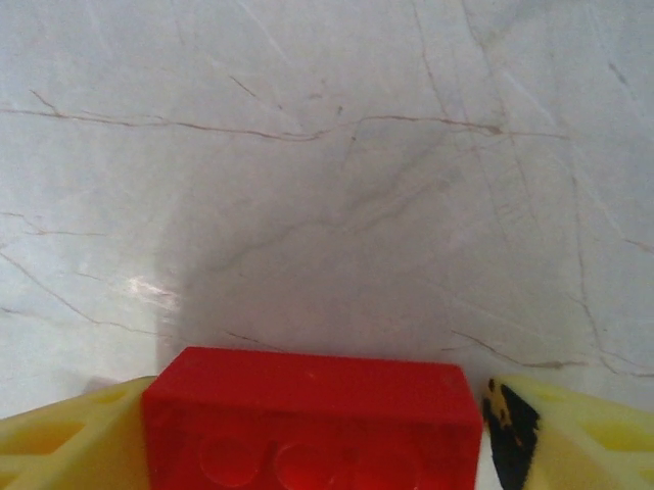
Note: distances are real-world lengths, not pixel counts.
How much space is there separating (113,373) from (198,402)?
4.2 centimetres

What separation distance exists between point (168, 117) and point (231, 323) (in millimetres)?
49

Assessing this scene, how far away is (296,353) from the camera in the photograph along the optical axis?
0.097 m

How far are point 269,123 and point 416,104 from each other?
1.20 inches

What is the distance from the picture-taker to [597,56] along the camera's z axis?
0.243 feet

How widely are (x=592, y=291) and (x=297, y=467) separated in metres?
0.071

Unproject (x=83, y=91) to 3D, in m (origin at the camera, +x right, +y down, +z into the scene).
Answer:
(-0.053, -0.035, 0.089)

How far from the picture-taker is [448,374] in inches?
3.42

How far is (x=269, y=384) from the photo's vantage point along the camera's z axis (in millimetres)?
83

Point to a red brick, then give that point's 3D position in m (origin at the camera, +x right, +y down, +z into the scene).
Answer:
[312,413], at (-0.002, 0.031, 0.075)

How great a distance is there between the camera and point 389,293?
0.090 m

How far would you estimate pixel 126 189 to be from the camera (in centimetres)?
9.3

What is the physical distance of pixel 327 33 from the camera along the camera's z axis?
79 mm

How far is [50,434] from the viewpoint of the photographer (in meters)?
0.071

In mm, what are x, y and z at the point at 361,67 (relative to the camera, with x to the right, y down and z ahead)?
(8, -36, 80)

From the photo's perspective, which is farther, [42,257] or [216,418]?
[42,257]
